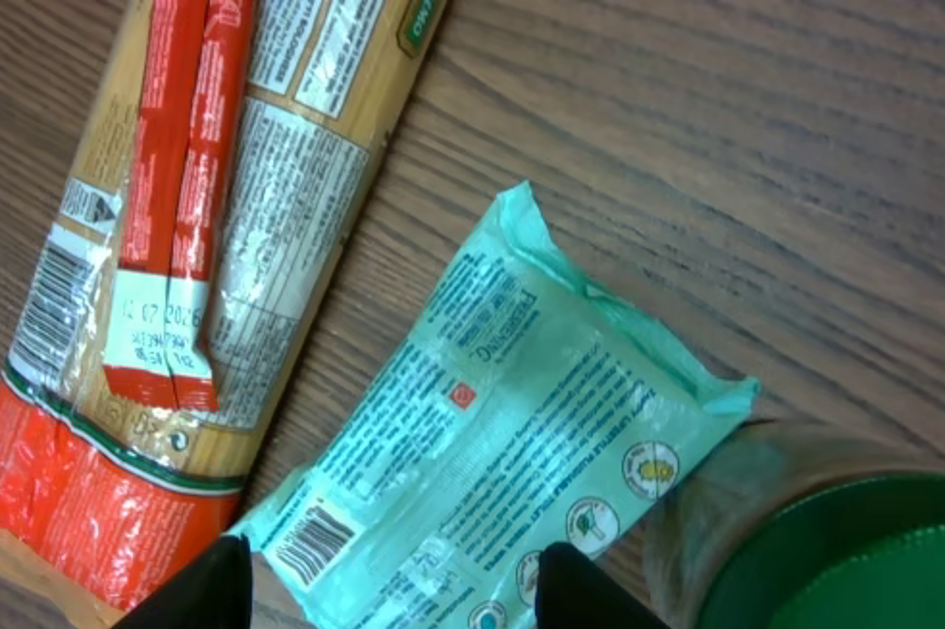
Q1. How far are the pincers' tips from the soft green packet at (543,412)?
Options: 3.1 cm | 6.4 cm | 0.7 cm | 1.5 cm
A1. 6.4 cm

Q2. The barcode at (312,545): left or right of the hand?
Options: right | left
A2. left

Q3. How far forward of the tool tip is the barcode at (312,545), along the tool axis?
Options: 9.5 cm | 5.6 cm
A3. 5.6 cm

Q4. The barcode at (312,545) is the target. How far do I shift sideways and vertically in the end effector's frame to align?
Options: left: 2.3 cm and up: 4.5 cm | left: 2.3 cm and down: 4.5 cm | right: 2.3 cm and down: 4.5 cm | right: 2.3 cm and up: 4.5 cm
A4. left: 2.3 cm and down: 4.5 cm

